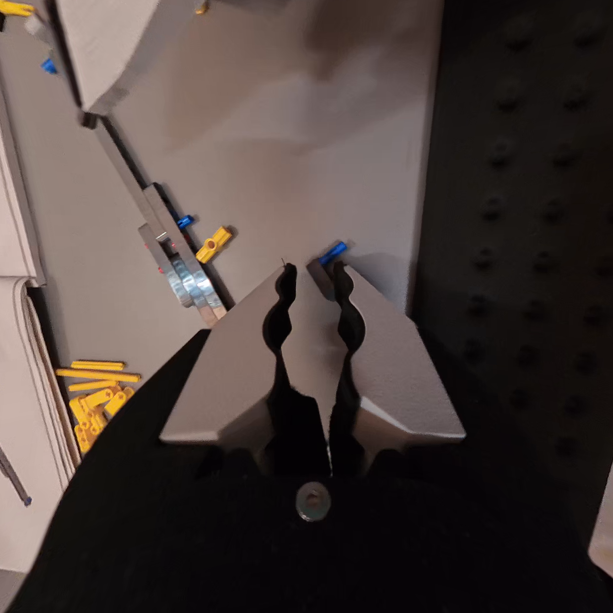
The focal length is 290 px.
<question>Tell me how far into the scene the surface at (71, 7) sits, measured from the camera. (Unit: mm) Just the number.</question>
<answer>62</answer>
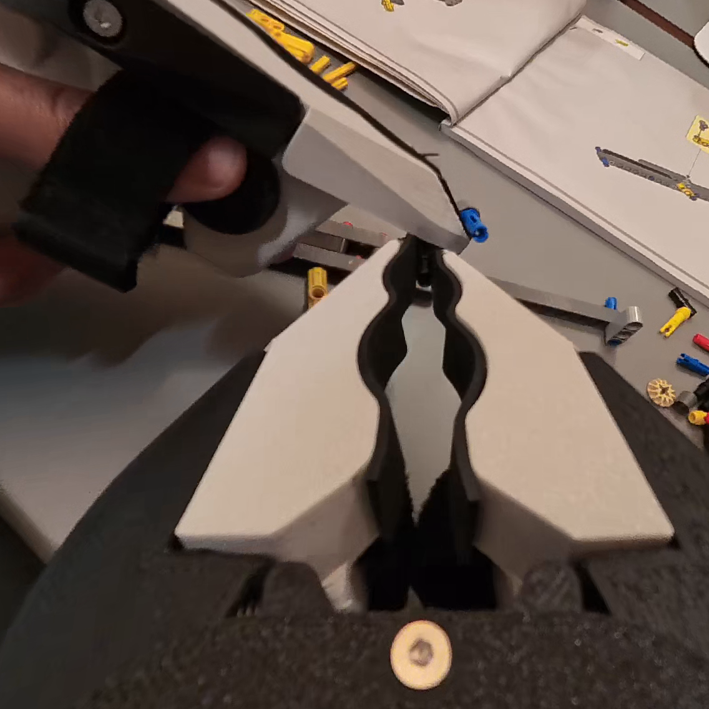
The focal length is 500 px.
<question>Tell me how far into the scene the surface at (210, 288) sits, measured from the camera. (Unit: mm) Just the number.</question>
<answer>206</answer>
